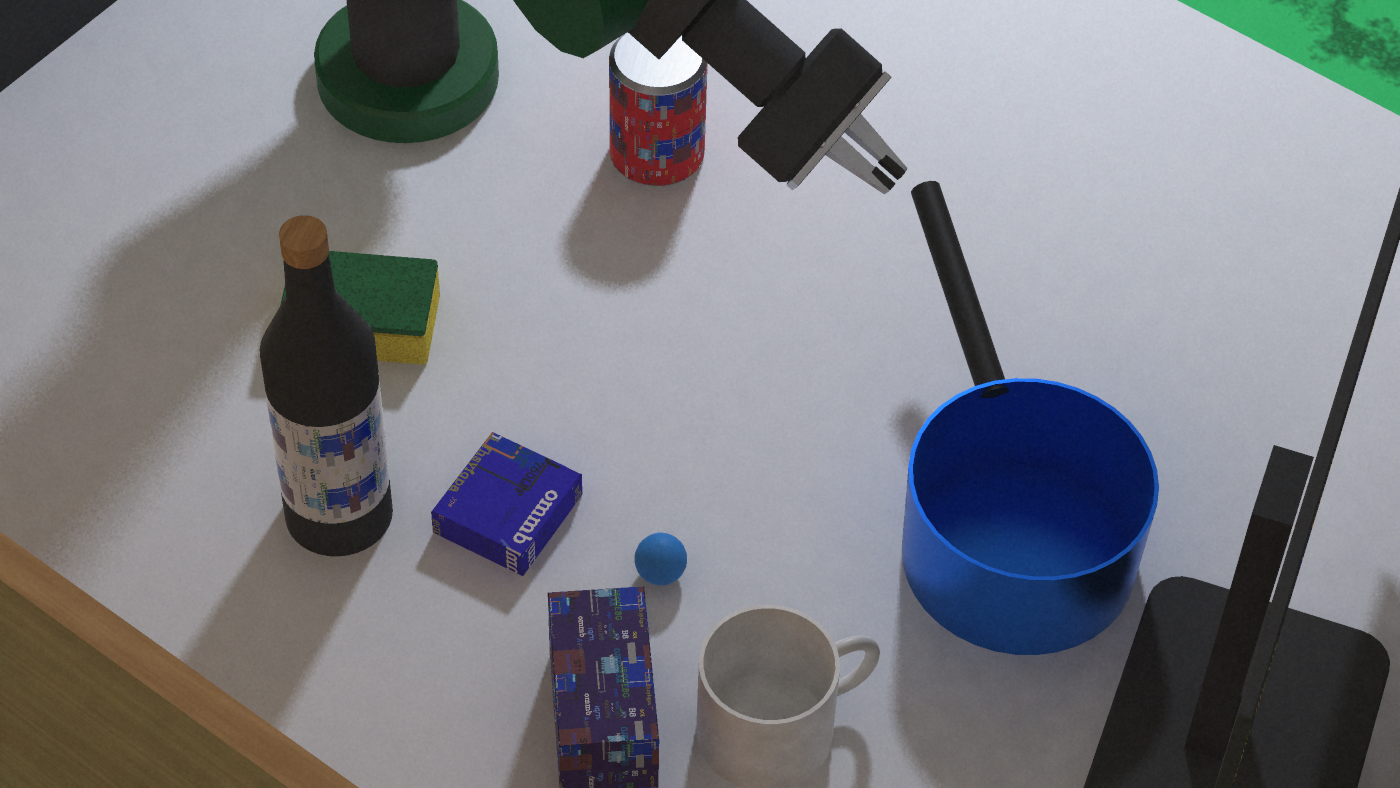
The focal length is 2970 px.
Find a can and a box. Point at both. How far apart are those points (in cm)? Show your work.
Can: pixel (656, 112), depth ~ 222.4 cm
Box: pixel (507, 503), depth ~ 207.4 cm
Offset in the image plane ~ 30.5 cm
Depth offset = 222.4 - 207.4 = 15.0 cm
Distance = sqrt(offset in the image plane**2 + depth offset**2) = sqrt(30.5**2 + 15.0**2) = 34.0 cm
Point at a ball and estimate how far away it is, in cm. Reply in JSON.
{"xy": [660, 559], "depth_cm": 204.0}
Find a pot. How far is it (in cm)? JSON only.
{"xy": [1019, 491], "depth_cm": 211.8}
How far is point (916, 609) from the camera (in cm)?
205.9
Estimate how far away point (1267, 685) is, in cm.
201.5
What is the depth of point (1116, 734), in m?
1.989
